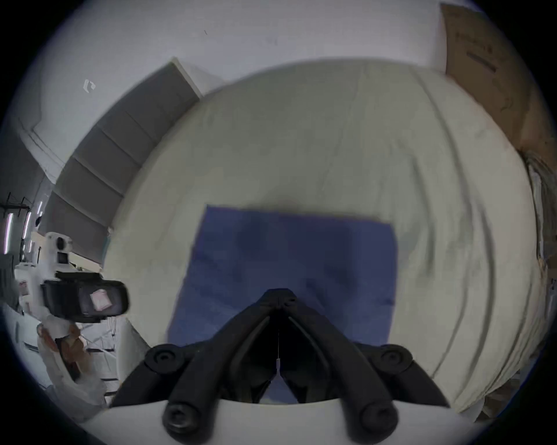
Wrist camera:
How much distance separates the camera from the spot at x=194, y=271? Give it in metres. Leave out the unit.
0.201
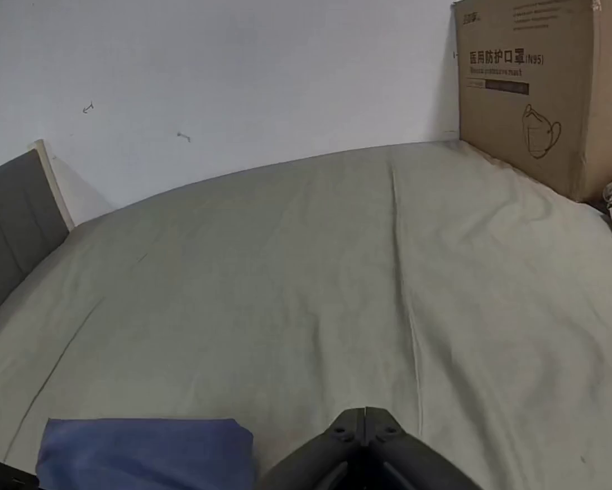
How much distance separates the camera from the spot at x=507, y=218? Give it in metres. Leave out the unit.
0.442
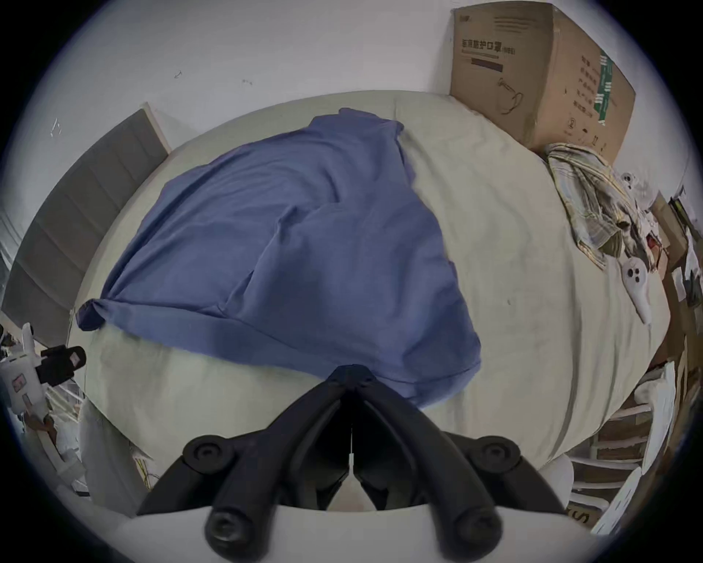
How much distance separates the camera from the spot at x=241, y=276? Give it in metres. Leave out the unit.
0.193
